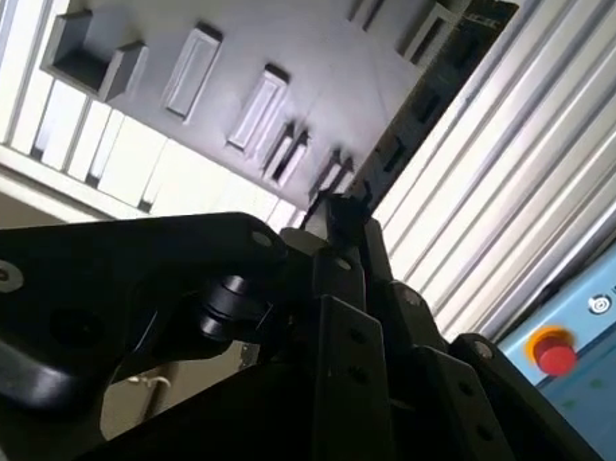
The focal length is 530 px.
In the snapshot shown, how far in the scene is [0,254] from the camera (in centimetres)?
7.6

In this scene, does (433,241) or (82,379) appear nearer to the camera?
(82,379)

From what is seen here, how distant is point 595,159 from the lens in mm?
366

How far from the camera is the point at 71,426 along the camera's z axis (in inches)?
2.69

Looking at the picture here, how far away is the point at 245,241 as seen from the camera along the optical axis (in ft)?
0.352

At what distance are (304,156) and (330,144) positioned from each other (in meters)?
0.019

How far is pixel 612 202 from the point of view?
380 millimetres

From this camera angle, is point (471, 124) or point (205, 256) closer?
point (205, 256)

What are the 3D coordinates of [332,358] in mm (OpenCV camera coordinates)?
(4, 20, 82)

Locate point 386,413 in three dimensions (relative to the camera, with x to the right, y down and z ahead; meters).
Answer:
(0.011, 0.027, 0.076)

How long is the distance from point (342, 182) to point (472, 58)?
21.8 centimetres

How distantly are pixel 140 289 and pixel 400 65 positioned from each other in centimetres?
28.8

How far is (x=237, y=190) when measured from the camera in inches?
15.09

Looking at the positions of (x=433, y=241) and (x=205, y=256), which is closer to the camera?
(x=205, y=256)

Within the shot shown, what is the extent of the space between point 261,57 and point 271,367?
0.282m

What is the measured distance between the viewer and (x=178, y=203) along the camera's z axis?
389 mm

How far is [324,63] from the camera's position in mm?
337
